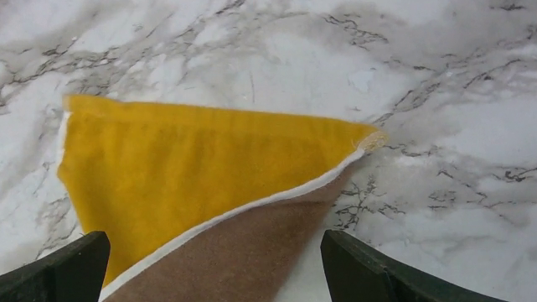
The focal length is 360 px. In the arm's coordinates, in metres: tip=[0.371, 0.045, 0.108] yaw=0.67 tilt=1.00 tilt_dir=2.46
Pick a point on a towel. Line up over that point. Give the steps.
Towel: at (206, 184)
Where the gripper would land: (263, 233)
Offset right in the picture ≈ -0.039 m
Offset up in the picture ≈ 0.032 m
Picture right, in the arm's axes = (cos(yaw), sin(yaw)) = (cos(0.67), sin(0.67)) = (0.784, 0.621)
Picture up, in the arm's axes = (-sin(yaw), cos(yaw)) = (-0.621, 0.784)
Move = offset right × picture right + offset up × picture up = -0.039 × (0.784, 0.621) + 0.032 × (-0.621, 0.784) = (-0.050, 0.001) m
Goal = tip + move = (0.371, 0.045) + (-0.050, 0.001) = (0.321, 0.046) m
Distance to move = √((-0.050)² + 0.001²) = 0.050 m
Lined up already (within 0.02 m)? 0.050 ≥ 0.02, so no
